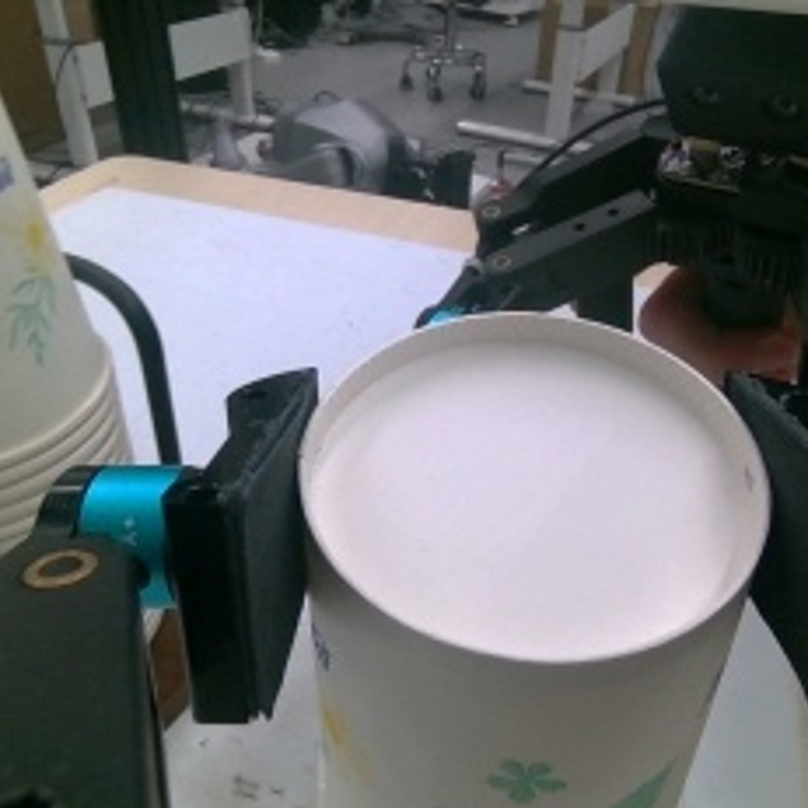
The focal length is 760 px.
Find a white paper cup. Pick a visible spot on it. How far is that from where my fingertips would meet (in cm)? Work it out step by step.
Where the fingertips would meet: at (516, 470), depth ~ 11.4 cm
White paper cup: at (536, 494), depth ~ 8.7 cm
Ahead = object depth - fingertip depth = 8.7 - 11.4 = -2.7 cm
Right of the fingertips ~ 0.0 cm
Down from the fingertips ~ 0.1 cm
Total distance = sqrt(ahead**2 + right**2 + down**2) = sqrt((-2.7)**2 + 0.0**2 + 0.1**2) = 2.7 cm
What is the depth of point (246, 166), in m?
2.13
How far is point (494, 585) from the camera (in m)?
0.08
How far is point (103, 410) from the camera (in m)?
0.20
